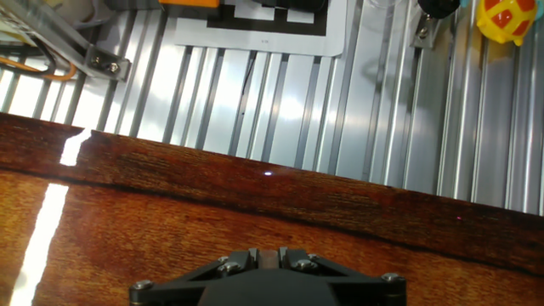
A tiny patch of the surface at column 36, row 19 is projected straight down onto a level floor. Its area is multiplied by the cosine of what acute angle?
89 degrees
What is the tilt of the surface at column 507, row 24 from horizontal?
39 degrees
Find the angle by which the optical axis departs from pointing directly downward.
11 degrees
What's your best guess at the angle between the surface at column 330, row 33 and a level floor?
1 degree
